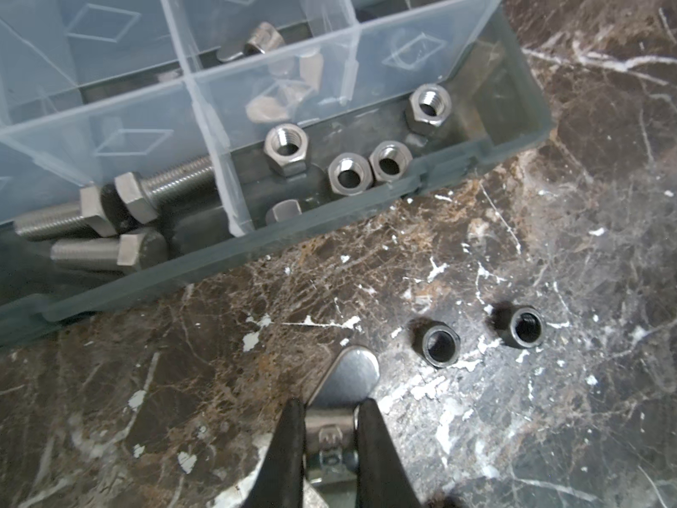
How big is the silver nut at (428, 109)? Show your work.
Physical size: about 2.4 cm
Edge pixels: (412, 93), (442, 124)
Size in pixels = sqrt((442 - 412)^2 + (124 - 93)^2) = 43 px
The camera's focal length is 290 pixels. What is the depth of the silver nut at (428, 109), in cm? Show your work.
Distance = focal length * physical size / size in pixels = 290 * 2.4 / 43 = 16.2 cm
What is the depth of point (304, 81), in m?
0.135
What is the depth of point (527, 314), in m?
0.157
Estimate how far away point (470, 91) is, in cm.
16.8
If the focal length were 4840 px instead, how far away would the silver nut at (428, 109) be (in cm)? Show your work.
Distance = focal length * physical size / size in pixels = 4840 * 2.4 / 43 = 270.1 cm
